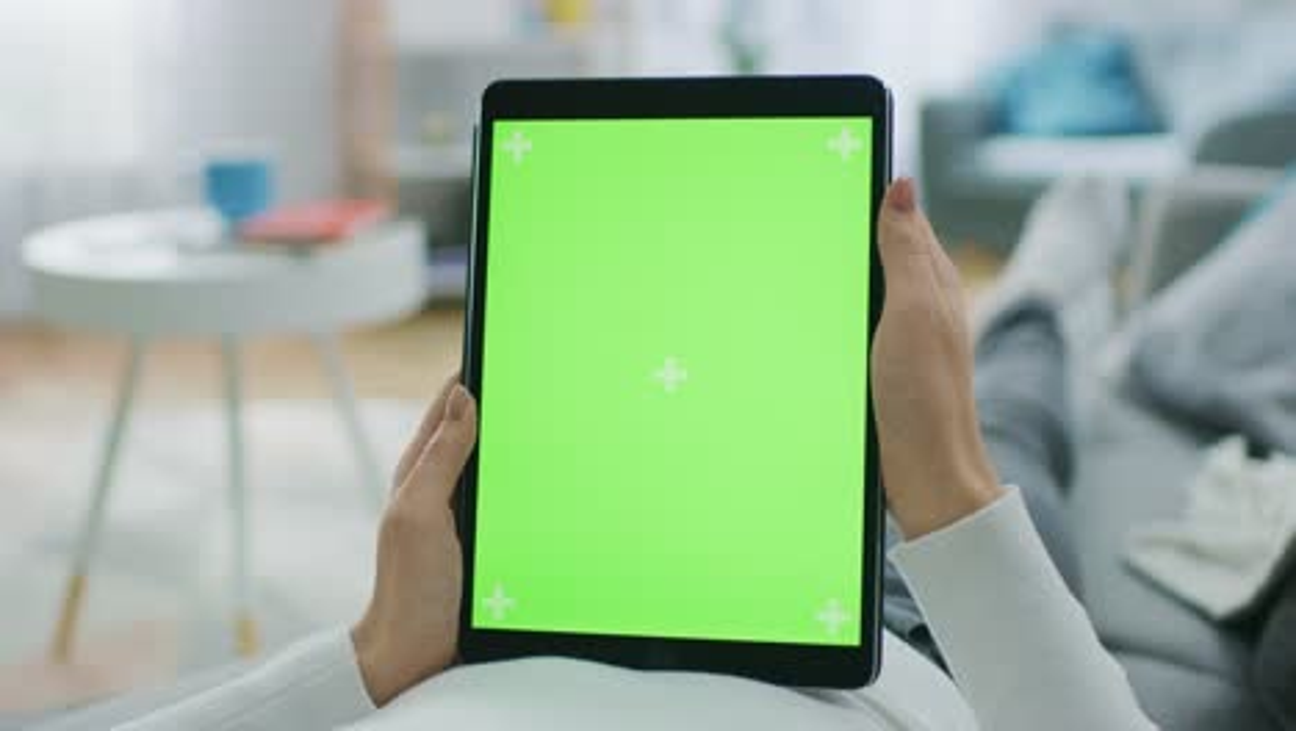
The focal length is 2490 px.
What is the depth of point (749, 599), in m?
1.117
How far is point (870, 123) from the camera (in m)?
1.112
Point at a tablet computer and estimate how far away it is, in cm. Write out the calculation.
Location: (679, 377)
Opposite edges: (674, 665), (679, 84)
Size in pixels = √((679 - 674)² + (665 - 84)²) = 581 px
Actual size ≈ 26.2 cm
Depth = focal length × actual size / size in pixels = 2490 × 26.2 / 581 = 112.3 cm
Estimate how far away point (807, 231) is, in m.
1.117
